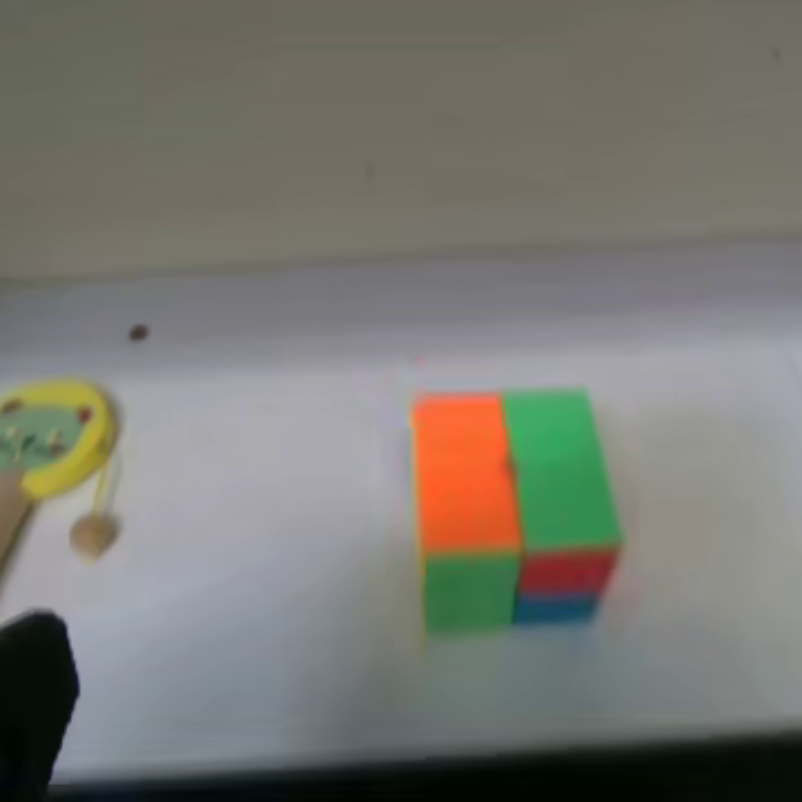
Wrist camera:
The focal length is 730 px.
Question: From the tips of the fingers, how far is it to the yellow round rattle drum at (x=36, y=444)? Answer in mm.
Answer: 214 mm

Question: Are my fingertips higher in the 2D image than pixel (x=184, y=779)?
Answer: yep

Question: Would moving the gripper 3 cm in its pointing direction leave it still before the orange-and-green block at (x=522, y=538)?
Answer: yep

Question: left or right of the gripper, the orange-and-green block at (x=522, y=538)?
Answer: right

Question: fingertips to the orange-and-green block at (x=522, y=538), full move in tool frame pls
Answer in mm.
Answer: right by 24 mm, down by 44 mm, forward by 76 mm

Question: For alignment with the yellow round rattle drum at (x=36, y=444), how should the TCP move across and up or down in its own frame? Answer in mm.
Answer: left by 142 mm, down by 62 mm

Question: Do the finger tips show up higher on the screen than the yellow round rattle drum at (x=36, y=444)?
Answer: nope

